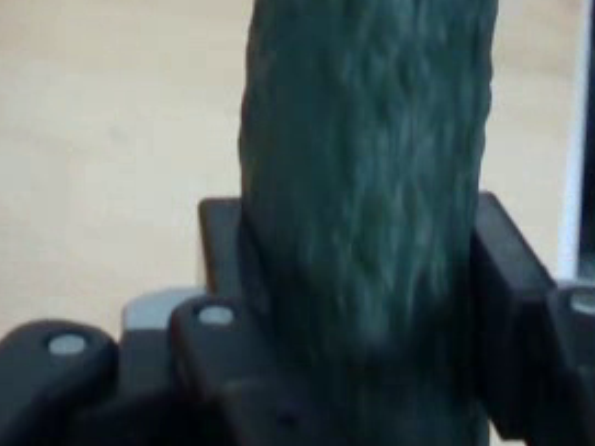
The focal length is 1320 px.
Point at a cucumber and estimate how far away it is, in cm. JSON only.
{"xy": [367, 93], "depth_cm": 16.6}
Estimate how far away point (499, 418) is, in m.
0.166
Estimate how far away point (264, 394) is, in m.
0.126
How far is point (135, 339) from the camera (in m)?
0.158
